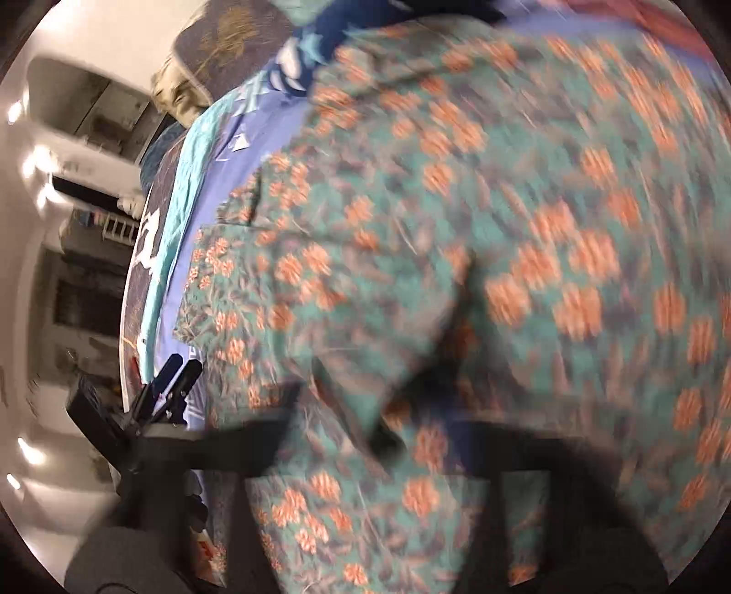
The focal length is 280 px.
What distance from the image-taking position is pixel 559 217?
9.7cm

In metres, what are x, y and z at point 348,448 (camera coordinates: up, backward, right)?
(-0.084, -0.128, -0.009)

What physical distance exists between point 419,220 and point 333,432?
12.1 cm

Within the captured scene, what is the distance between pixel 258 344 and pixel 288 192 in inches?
4.91

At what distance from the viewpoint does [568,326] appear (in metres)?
0.087

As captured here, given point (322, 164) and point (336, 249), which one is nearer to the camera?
point (336, 249)

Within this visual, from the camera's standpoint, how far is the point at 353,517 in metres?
0.108

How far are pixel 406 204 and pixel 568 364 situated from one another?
4.34 inches

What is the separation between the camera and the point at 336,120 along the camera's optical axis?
0.647 feet

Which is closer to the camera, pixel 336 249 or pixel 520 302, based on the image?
pixel 520 302

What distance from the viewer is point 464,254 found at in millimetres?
120

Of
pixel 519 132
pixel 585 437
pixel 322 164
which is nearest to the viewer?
pixel 585 437

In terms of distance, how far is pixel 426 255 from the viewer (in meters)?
0.131

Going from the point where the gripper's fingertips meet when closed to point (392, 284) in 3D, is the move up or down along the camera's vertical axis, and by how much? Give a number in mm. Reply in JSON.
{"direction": "up", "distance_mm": 38}

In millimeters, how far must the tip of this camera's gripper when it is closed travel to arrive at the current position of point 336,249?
73

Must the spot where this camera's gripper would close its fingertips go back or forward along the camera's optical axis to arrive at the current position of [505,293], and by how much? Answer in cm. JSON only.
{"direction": "back", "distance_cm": 2.3}

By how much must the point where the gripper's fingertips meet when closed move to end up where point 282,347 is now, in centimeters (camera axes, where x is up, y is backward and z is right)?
(-0.3, -4.7, -5.6)

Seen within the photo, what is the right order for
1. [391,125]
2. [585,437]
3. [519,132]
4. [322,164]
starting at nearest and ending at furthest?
[585,437]
[519,132]
[391,125]
[322,164]

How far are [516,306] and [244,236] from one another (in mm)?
226

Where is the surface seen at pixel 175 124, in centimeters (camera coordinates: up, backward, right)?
(69.8, -83.5, -81.1)

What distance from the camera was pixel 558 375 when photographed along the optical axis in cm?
8.5

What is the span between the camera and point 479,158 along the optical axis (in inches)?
4.94

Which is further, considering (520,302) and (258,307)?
(258,307)

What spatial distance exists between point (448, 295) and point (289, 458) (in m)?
0.136

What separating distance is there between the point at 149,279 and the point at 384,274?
646mm

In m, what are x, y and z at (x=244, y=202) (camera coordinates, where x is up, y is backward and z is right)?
(0.087, -0.256, -0.123)

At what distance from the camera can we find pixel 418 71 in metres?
0.140
